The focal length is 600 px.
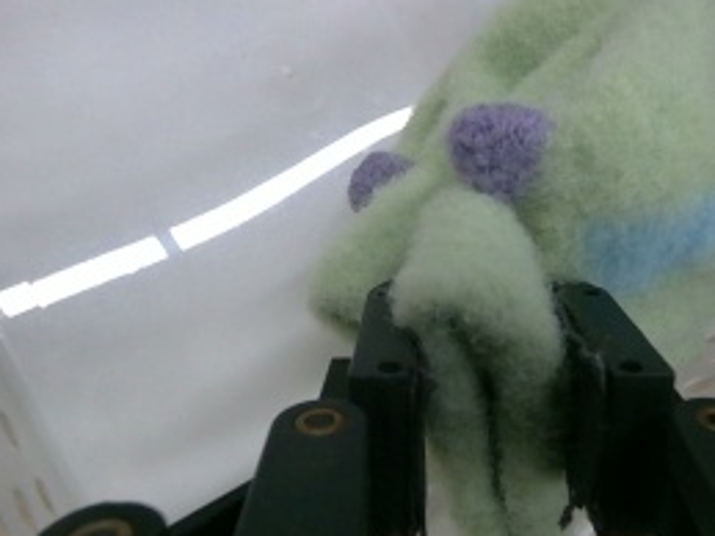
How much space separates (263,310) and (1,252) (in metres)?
0.063

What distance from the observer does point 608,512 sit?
7.1cm

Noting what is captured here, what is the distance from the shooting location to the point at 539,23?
0.102m

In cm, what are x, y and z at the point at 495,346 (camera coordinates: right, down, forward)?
(2.0, 1.1, 8.3)

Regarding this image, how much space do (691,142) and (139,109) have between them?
140 mm

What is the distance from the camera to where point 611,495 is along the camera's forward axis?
7.0 cm

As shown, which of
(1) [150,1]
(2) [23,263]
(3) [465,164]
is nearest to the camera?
(3) [465,164]

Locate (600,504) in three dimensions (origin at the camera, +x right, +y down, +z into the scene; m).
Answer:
(0.030, 0.030, 0.071)

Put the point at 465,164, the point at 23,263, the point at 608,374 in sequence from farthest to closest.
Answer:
the point at 23,263
the point at 465,164
the point at 608,374

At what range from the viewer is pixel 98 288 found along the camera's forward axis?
0.523 ft

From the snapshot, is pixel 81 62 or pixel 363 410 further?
pixel 81 62

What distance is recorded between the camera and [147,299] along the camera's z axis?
0.162 m

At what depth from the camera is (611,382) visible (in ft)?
0.223

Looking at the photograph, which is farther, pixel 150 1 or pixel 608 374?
pixel 150 1

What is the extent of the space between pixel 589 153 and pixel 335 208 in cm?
10.4

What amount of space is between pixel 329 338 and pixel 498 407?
9.0 cm

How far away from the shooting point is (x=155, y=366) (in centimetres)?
15.9

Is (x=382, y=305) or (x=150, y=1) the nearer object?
(x=382, y=305)

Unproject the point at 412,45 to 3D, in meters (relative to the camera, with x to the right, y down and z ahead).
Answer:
(0.019, -0.075, 0.203)

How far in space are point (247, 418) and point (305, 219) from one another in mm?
58

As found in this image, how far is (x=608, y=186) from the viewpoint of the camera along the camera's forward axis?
87 mm

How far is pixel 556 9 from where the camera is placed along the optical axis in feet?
0.329

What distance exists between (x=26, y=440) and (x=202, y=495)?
0.041 m
